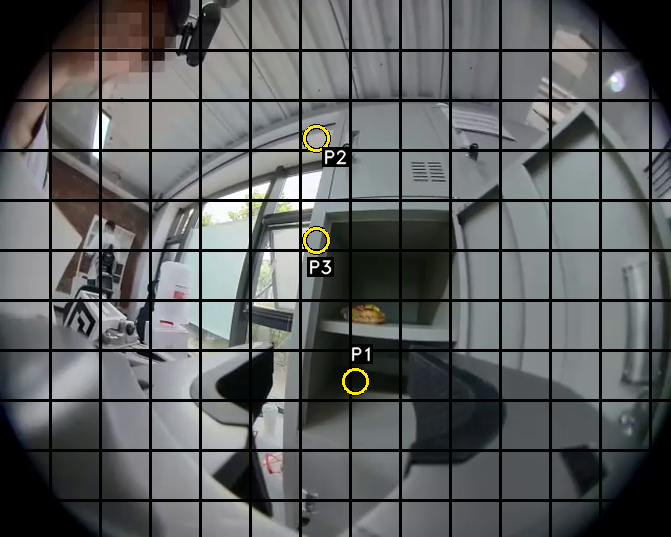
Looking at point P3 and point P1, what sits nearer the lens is point P3.
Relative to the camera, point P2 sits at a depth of 117 centimeters.
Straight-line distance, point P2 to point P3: 143 centimeters.
